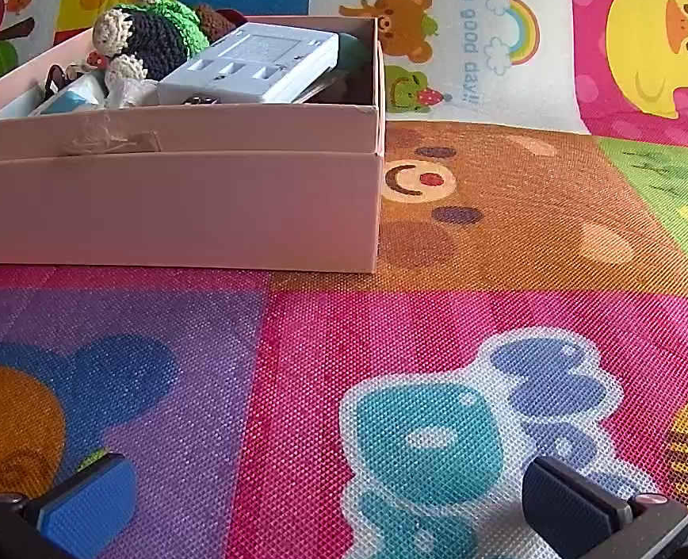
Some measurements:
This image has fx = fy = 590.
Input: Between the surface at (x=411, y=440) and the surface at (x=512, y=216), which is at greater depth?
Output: The farther one is the surface at (x=512, y=216).
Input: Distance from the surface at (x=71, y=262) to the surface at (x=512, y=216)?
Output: I'd say 201 mm.
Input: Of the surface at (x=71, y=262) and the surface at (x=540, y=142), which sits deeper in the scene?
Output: That's the surface at (x=540, y=142).
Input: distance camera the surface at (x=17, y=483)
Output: 143 mm, roughly.
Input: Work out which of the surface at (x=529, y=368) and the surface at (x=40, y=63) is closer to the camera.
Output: Going with the surface at (x=529, y=368).
